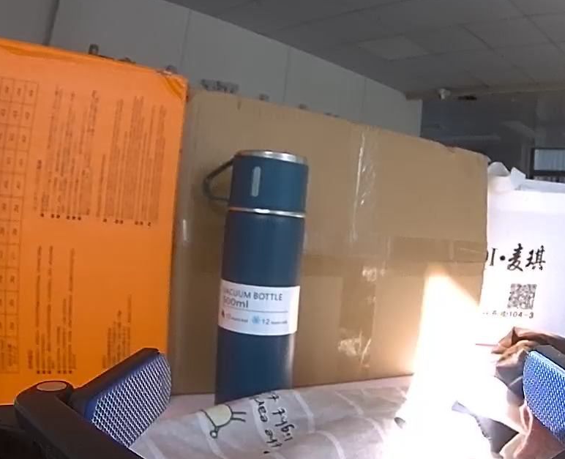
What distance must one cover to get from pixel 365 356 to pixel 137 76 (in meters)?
0.373

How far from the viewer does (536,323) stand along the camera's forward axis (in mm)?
777

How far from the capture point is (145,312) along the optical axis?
445 millimetres

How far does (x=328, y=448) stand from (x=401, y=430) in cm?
7.4

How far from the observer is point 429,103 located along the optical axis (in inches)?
244.78

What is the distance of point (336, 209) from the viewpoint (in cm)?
55.0

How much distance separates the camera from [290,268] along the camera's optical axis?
0.439 m

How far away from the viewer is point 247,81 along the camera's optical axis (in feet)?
15.728

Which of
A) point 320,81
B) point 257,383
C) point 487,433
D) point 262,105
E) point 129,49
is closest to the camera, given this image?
point 487,433

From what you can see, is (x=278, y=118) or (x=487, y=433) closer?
(x=487, y=433)

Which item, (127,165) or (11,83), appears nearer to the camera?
(11,83)

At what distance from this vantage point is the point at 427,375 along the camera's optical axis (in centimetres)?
60.9

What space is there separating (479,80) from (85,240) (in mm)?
5598

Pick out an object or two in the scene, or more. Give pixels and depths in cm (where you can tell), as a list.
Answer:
- orange box (55, 221): 40.1 cm
- blue vacuum bottle (260, 280): 42.7 cm
- printed tablecloth (289, 441)
- cardboard box (384, 243): 58.5 cm

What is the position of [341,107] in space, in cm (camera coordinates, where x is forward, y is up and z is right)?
(554.4, 126.4, 59.7)

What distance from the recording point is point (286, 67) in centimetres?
504.0

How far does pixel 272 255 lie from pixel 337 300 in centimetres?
15.4

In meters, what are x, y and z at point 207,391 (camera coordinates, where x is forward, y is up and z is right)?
(0.477, -0.145, -0.070)
